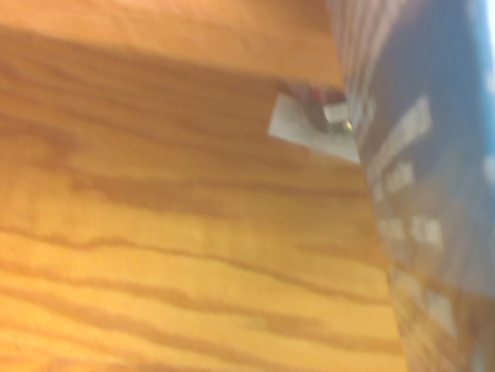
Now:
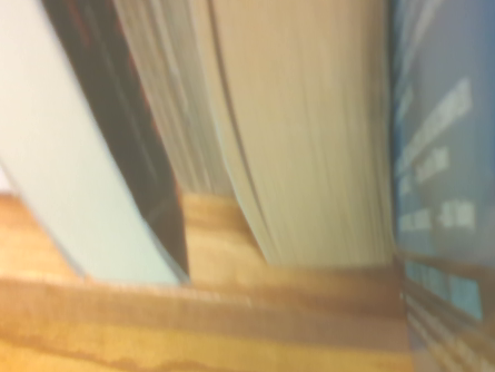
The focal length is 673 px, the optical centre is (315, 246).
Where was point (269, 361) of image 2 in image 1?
[195, 240]
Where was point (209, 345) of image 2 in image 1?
[137, 225]
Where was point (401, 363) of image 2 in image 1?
[319, 246]
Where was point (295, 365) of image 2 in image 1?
[219, 245]
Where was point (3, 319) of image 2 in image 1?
out of view
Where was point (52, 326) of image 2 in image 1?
out of view
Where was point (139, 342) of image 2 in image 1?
[70, 220]
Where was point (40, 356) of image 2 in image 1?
out of view
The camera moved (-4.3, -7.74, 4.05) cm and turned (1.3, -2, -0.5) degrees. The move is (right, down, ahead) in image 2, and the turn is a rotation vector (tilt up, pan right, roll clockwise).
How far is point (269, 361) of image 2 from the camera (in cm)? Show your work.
Same point in image 1: (195, 240)
Lens distortion: small
Without the rotation = (195, 240) rotated by (-1.3, 2, 0.5) degrees = (219, 254)
Disparity in y = 254 - 361 = -107 px
Pixels from centre = 254 - 246 = 8 px
Depth = (focal length × move down - pixels from centre × move ahead) / disparity = (673 × (-7.74) - 8 × 4.05) / (-107) = (-5209.02 - 32.4) / (-107) = -5241.42 / (-107) = 49.0 cm
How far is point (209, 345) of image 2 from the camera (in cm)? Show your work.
Same point in image 1: (137, 225)
Lens distortion: small
Without the rotation = (137, 225) rotated by (-1.3, 2, 0.5) degrees = (162, 239)
Disparity in y = 239 - 345 = -106 px
Pixels from centre = 239 - 246 = -7 px
Depth = (focal length × move down - pixels from centre × move ahead) / disparity = (673 × (-7.74) - (-7) × 4.05) / (-106) = (-5209.02 - (-28.35)) / (-106) = -5180.67 / (-106) = 48.9 cm
